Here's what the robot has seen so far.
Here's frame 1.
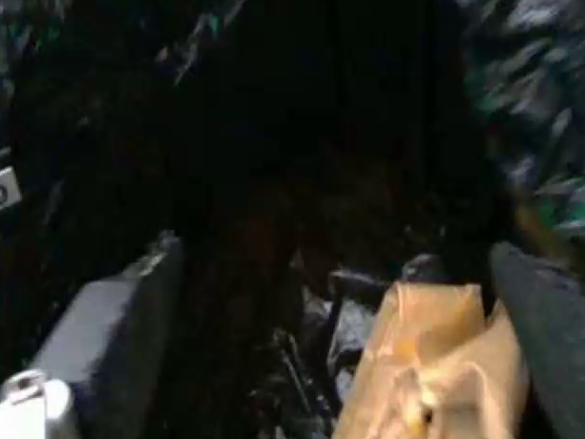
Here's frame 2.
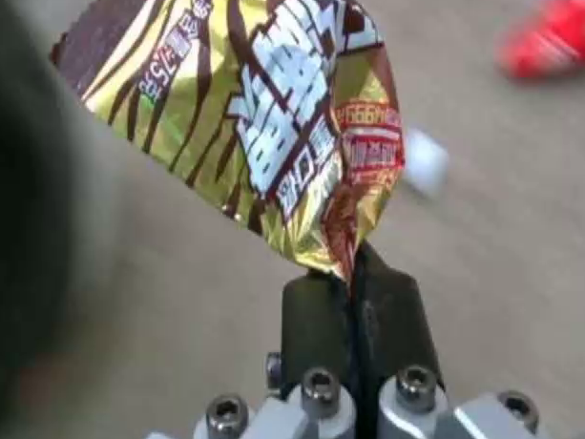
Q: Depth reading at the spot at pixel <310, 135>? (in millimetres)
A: The spot at pixel <310, 135> sits 116 mm from the camera.
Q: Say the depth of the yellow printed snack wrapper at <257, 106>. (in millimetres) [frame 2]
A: The yellow printed snack wrapper at <257, 106> sits 115 mm from the camera.
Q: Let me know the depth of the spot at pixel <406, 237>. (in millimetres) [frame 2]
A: The range from the camera to the spot at pixel <406, 237> is 372 mm.
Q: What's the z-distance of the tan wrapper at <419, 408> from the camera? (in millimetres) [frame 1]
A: From where the picture was taken, the tan wrapper at <419, 408> is about 193 mm away.
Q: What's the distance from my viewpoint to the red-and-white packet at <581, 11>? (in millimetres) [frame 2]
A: The red-and-white packet at <581, 11> is at a depth of 397 mm.
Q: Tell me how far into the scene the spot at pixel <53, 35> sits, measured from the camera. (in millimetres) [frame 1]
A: From the lens, the spot at pixel <53, 35> is about 179 mm away.
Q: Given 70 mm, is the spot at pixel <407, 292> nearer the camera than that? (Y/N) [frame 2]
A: N.
